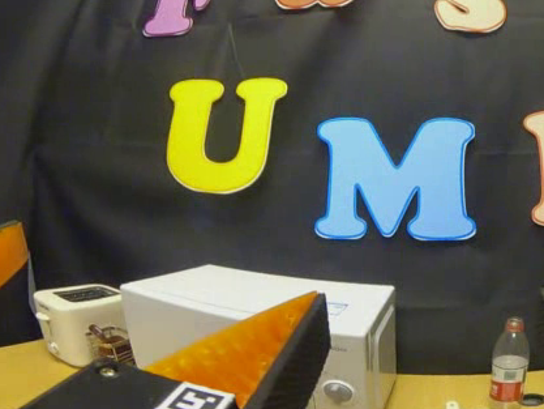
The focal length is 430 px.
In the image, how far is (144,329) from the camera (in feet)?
2.15

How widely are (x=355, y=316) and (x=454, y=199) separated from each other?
1.283ft

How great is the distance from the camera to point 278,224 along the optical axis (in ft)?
3.12

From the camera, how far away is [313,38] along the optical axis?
3.119 ft

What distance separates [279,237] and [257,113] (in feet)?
1.08

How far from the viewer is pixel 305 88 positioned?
94.8 centimetres

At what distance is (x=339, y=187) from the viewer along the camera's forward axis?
35.62 inches

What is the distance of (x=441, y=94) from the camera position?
0.83m

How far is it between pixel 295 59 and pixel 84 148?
68.1 cm

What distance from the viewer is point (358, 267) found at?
88.3 centimetres

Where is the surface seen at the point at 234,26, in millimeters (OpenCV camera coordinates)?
(-129, -517, 1032)

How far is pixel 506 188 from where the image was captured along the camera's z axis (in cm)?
77.1

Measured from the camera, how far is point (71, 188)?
114.7 centimetres

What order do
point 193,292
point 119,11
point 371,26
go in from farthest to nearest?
point 119,11
point 371,26
point 193,292

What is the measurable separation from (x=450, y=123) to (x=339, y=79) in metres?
0.28

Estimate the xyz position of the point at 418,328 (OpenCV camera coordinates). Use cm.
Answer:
(28.3, 30.9, 82.2)

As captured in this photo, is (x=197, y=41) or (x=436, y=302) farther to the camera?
(x=197, y=41)

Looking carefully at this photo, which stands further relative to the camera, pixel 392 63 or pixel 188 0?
pixel 188 0

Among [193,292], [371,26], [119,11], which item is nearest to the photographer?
[193,292]

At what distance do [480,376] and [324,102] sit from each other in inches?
30.08

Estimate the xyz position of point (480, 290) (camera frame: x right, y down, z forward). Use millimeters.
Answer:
(412, 221, 781)

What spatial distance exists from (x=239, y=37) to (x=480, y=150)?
2.269 ft

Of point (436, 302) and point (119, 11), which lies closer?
point (436, 302)
